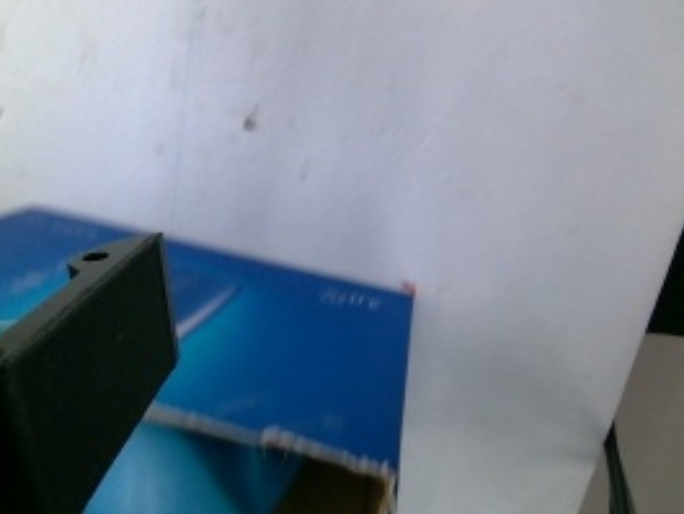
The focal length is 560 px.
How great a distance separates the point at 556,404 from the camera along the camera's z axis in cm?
35.0

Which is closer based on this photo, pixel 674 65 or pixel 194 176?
pixel 674 65

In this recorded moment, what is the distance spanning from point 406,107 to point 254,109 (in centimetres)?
8.7

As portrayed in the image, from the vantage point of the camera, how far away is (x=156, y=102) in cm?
32.9

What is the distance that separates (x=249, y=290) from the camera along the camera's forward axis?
30.4 centimetres

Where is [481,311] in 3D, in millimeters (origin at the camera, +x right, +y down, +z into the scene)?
(86, 33, 338)

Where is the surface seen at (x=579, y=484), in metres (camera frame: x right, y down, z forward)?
(0.159, 0.152, 0.365)

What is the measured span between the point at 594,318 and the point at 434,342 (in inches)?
3.86

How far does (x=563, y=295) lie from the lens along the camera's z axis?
0.328 m

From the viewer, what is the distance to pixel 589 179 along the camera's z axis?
30.6cm

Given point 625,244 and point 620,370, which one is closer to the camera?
point 625,244

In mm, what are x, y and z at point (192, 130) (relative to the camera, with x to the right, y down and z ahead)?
(-86, -74, 331)

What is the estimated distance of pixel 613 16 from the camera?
280 millimetres

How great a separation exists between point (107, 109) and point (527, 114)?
242 mm

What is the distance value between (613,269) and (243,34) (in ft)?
0.822

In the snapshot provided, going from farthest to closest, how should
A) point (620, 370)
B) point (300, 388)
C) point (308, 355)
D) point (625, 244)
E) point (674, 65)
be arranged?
point (620, 370) > point (625, 244) > point (674, 65) > point (308, 355) > point (300, 388)

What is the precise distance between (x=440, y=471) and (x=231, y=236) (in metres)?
0.207

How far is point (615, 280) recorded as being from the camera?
32.1cm

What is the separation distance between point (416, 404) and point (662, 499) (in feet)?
2.550

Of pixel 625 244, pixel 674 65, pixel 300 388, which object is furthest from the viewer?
pixel 625 244

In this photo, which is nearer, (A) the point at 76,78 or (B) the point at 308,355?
(B) the point at 308,355

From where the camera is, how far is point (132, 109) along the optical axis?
13.09 inches

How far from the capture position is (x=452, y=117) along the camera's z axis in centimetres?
30.7
